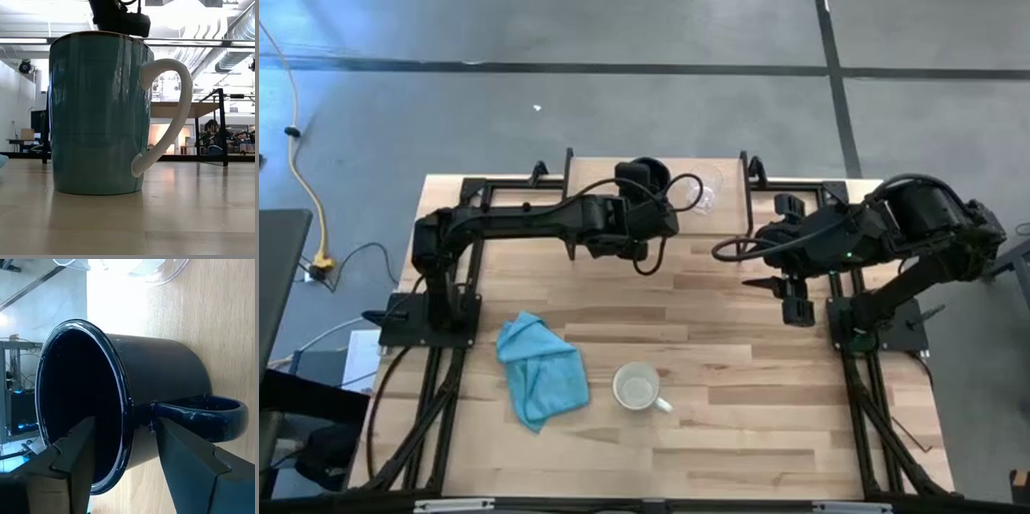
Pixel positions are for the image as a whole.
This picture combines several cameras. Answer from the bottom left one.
Operator: Aligning with the handle located at column 222, row 415. Lateral correction? Vertical correction?
A) 4 cm to the right; 1 cm up
B) 4 cm to the left; 1 cm up
Robot: A
Operator: to reach the black mug located at column 158, row 379 do the jaws go right?
A) Yes
B) No
Robot: A
Operator: In the approach direction, what's the distance between the fingertips and the black mug located at column 158, row 379? Use centimeters. Round it.
Robot: 2 cm
